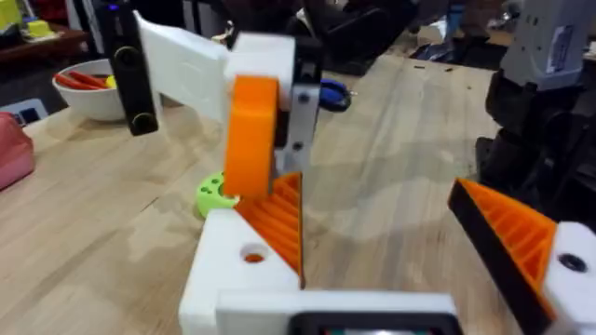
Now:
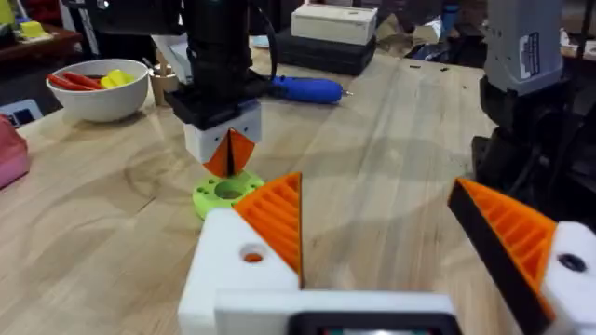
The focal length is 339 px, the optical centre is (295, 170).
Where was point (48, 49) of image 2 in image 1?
[54, 49]
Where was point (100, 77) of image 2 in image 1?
[105, 76]
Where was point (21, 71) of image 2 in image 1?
[28, 70]
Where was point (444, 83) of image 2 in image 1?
[449, 83]
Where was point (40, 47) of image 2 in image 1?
[46, 47]
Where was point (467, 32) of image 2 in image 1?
[472, 32]
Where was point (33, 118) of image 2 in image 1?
[38, 117]
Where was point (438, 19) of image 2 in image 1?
[443, 19]
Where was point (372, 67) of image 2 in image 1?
[377, 67]
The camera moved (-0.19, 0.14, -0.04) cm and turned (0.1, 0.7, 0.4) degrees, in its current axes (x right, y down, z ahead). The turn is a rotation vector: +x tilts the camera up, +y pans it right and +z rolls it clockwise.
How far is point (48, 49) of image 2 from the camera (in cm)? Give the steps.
Match in image 1: (54, 49)
Lens distortion: small
With the camera's turn undone = (54, 49) rotated by (-0.1, -0.7, -0.4) degrees = (47, 50)
Disparity in x = 47 - 48 = -1 px, too small to triangulate
Depth ~ 129.9 cm
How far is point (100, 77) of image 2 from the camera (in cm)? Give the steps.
Match in image 1: (105, 76)
Lens distortion: small
With the camera's turn undone = (105, 76) rotated by (-0.1, -0.7, -0.4) degrees = (99, 77)
Disparity in x = 99 - 100 = -1 px, too small to triangulate
Depth ~ 61.4 cm
